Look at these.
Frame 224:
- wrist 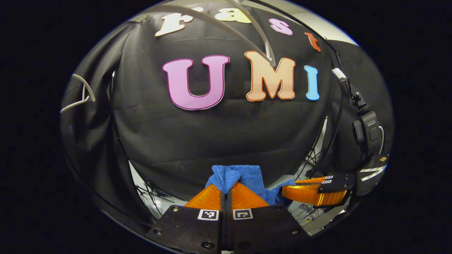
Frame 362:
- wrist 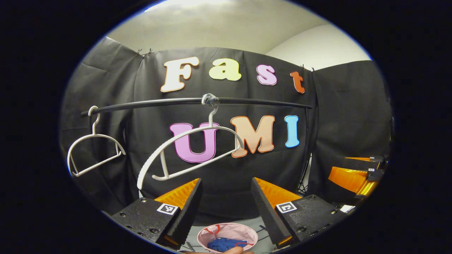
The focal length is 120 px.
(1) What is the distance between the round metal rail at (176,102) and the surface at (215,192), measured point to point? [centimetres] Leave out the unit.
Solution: 72
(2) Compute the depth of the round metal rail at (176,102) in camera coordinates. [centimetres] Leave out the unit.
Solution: 24
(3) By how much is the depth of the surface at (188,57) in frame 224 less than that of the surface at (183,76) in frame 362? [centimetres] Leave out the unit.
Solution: 29
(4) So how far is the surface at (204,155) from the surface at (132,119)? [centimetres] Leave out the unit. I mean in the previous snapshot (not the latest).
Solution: 44
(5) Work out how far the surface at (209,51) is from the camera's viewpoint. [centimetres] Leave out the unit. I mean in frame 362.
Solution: 74
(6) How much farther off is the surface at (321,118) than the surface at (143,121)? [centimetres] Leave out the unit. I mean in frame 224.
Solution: 13
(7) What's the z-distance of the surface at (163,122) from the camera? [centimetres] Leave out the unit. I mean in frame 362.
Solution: 62
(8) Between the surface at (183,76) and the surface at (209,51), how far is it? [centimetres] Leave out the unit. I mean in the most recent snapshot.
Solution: 37
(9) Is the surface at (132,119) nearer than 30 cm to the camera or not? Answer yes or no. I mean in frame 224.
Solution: No.
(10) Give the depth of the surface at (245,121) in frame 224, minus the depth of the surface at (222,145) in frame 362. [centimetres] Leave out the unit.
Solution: -14
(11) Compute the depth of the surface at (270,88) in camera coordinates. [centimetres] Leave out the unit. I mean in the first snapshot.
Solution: 48
